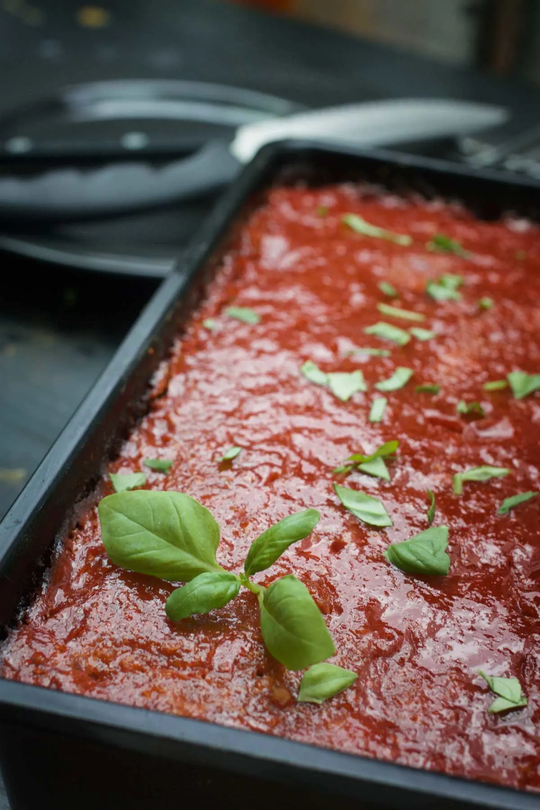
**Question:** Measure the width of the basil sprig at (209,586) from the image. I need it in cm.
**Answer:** Measured across, the basil sprig at (209,586) comes to 5.1 cm.

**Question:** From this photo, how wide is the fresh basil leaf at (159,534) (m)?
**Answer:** The physical width of the fresh basil leaf at (159,534) comes out to 0.026 m.

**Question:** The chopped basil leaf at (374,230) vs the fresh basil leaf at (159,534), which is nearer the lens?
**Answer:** Depth-wise, of the chopped basil leaf at (374,230) and the fresh basil leaf at (159,534), the nearer is the fresh basil leaf.

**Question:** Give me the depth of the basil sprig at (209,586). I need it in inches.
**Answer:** The basil sprig at (209,586) has a depth from the camera of 16.1 in.

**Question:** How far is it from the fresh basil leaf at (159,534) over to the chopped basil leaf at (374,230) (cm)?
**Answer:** The fresh basil leaf at (159,534) and the chopped basil leaf at (374,230) are 26.5 cm apart.

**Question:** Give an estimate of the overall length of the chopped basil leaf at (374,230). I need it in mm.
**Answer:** The maximum extent of the chopped basil leaf at (374,230) is roughly 34 mm.

